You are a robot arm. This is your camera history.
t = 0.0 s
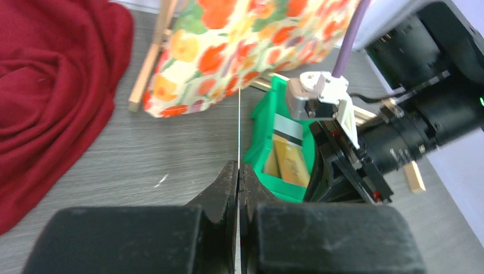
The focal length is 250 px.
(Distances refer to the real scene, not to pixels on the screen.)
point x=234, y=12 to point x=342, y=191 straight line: 7.9in.
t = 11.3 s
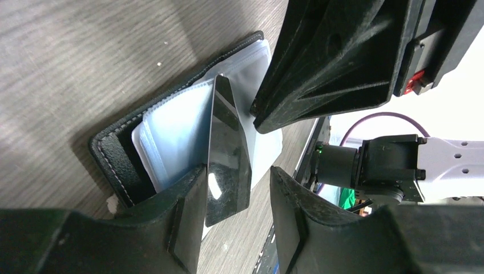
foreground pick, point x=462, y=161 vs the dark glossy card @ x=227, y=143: The dark glossy card @ x=227, y=143.
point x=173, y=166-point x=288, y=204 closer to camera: Point x=288, y=204.
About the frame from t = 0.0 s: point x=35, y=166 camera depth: 9.6in.
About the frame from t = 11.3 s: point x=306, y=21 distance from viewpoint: 4.6in.
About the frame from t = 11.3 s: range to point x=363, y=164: 13.5in.
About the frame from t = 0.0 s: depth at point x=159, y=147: 13.4in.
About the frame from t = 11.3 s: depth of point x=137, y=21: 4.3in.
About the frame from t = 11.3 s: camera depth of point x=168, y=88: 5.0in.
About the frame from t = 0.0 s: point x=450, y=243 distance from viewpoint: 20.1in.
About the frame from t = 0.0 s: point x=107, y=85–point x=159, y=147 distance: 4.1in.
